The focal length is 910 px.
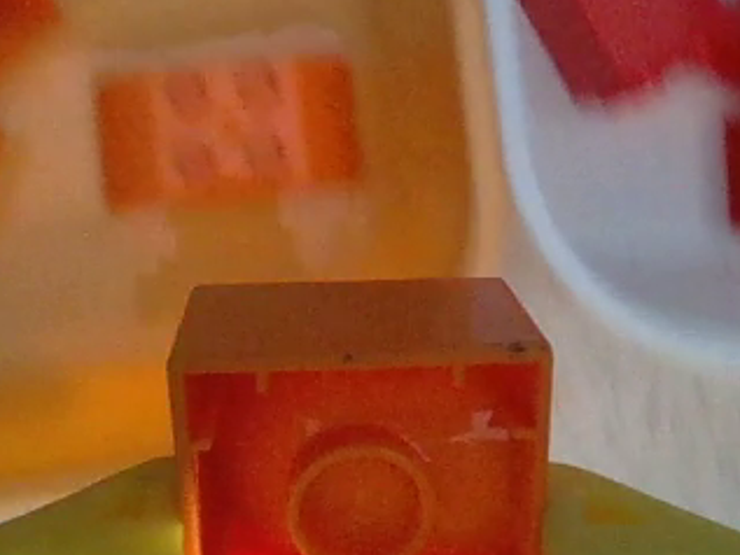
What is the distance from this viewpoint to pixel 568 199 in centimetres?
23.6

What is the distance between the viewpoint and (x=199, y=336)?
85 millimetres

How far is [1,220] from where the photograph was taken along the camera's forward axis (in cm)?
21.8

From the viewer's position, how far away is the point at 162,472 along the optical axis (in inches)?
3.48

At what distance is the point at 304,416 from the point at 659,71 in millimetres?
154

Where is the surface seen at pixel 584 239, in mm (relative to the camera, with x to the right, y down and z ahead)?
(56, -10, 238)

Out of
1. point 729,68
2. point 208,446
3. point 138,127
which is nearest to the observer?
point 208,446

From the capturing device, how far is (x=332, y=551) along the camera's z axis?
3.32 inches

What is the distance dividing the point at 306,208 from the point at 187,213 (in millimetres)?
29

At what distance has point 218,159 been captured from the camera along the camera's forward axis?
0.668ft

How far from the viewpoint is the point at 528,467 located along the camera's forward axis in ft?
0.279

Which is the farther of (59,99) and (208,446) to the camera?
(59,99)

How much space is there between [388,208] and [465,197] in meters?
0.054

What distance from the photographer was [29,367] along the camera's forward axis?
0.220 meters

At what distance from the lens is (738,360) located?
178 millimetres

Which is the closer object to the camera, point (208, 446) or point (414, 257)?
point (208, 446)

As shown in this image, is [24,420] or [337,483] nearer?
[337,483]

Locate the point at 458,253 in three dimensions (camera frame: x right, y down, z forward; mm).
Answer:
(17, -5, 174)

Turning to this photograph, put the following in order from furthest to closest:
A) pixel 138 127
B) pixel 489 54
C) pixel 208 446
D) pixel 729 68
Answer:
pixel 729 68, pixel 138 127, pixel 489 54, pixel 208 446

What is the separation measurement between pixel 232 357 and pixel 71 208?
155 millimetres

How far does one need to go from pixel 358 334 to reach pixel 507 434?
1.7 centimetres

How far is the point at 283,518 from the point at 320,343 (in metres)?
0.019

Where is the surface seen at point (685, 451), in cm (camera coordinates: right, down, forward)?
(8.3, 4.6, 24.7)
